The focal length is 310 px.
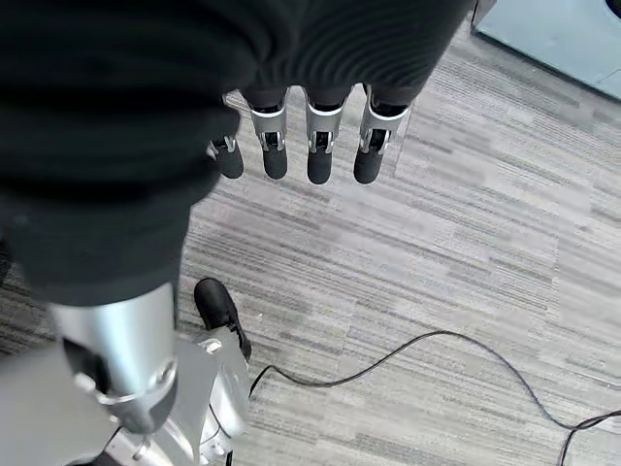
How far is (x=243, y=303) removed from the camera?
62.6 centimetres

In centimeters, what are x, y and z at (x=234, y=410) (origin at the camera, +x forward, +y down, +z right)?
(36.5, 19.3, -7.3)

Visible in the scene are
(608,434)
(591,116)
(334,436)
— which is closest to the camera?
(334,436)

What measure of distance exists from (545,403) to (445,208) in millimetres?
487

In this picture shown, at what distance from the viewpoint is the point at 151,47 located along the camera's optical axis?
0.044 metres

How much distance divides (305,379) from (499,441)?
17.45 inches

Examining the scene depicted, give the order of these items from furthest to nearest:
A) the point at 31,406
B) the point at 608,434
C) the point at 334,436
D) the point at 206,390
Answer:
the point at 608,434, the point at 334,436, the point at 206,390, the point at 31,406

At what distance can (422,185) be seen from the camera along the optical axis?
718mm

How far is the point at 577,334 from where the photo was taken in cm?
71.1

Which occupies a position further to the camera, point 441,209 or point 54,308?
point 441,209

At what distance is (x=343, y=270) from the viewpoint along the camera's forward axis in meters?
0.663

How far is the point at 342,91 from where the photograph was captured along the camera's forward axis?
0.123 metres

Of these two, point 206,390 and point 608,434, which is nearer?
point 206,390

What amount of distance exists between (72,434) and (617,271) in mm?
1092

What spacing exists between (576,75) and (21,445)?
117.8 centimetres

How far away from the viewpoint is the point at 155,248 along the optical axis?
0.063m

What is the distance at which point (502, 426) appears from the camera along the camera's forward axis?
65.8 centimetres

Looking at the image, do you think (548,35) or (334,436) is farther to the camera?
(548,35)

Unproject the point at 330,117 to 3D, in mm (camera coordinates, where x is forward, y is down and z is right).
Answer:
(150, -64, 17)

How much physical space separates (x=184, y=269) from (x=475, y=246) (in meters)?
0.652

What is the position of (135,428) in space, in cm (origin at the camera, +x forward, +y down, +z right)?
(12.9, 7.6, -6.7)

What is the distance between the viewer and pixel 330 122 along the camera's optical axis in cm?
15.4

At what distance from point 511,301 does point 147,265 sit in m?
0.837
